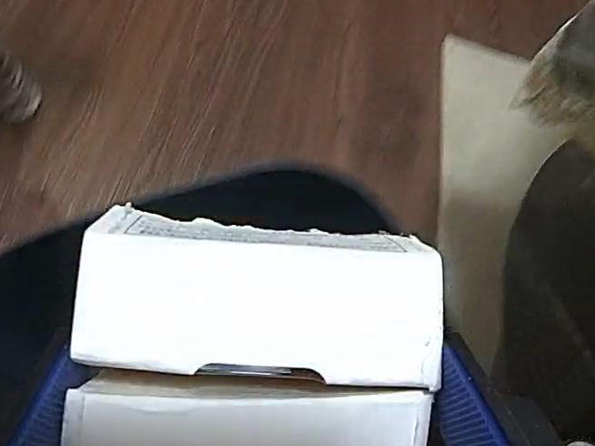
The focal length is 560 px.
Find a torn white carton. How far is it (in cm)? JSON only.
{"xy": [182, 298], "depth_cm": 10.7}
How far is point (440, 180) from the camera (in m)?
0.63
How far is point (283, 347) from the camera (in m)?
0.10
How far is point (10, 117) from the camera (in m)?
0.60
